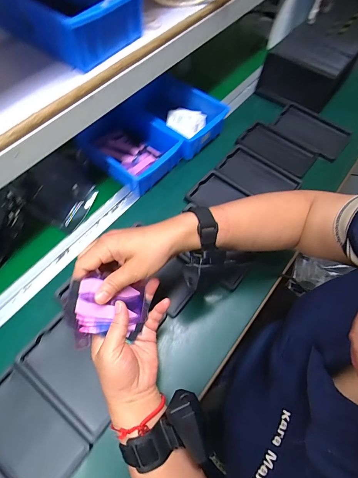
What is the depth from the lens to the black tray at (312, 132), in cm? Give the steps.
Edges: (280, 114), (344, 149)
Physical size across the line of sight ≈ 16.7 cm
Size in pixels = √((344 - 280)² + (149 - 114)²) = 73 px
Focal length ≈ 280 px
Depth = focal length × physical size / size in pixels = 280 × 16.7 / 73 = 64.1 cm
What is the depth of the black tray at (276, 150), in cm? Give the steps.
Edges: (245, 131), (310, 168)
Physical size across the line of sight ≈ 16.4 cm
Size in pixels = √((310 - 245)² + (168 - 131)²) = 75 px
Depth = focal length × physical size / size in pixels = 280 × 16.4 / 75 = 61.2 cm
